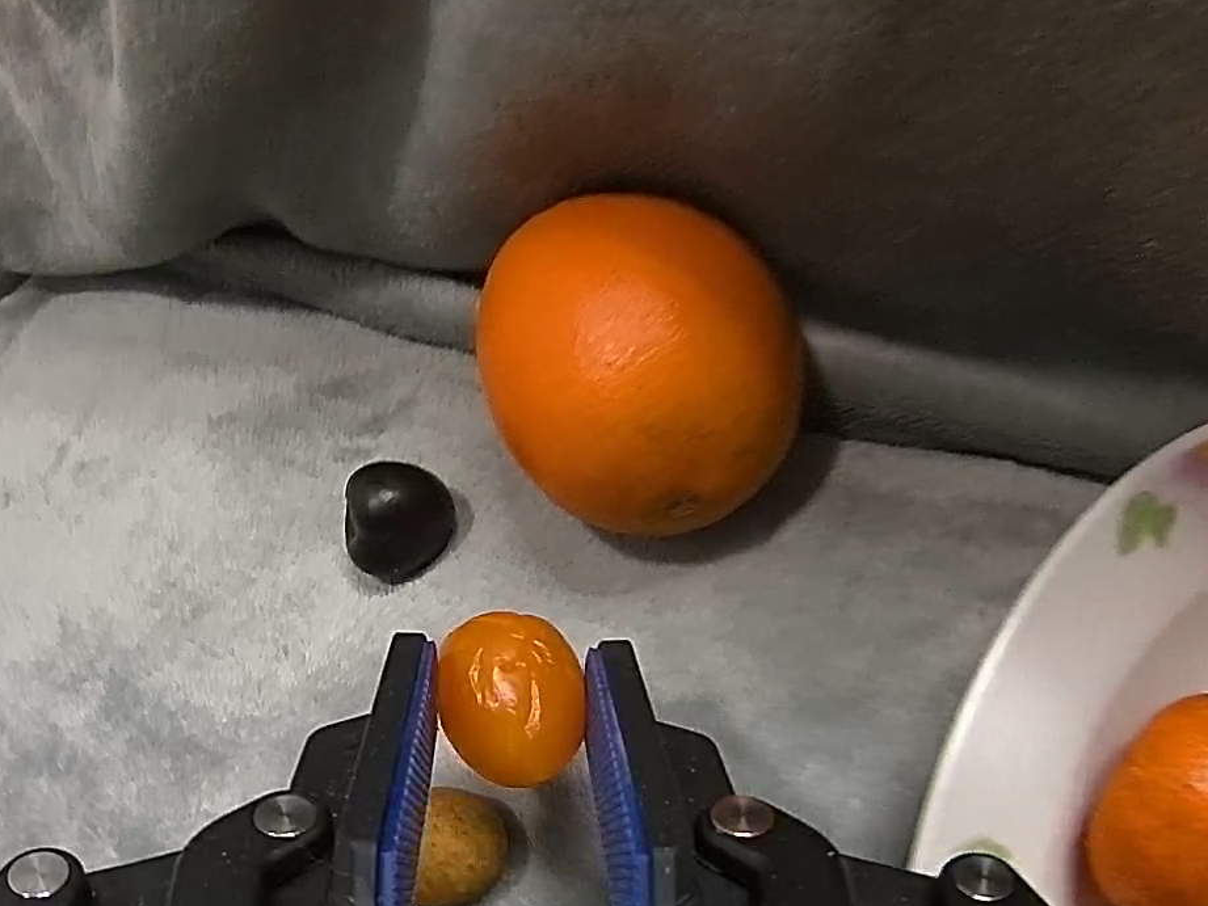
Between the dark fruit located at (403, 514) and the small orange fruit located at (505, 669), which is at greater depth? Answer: dark fruit
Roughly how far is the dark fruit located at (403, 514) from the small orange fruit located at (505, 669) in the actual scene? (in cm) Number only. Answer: 6.8
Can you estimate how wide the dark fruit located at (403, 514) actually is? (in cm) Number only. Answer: 2.5
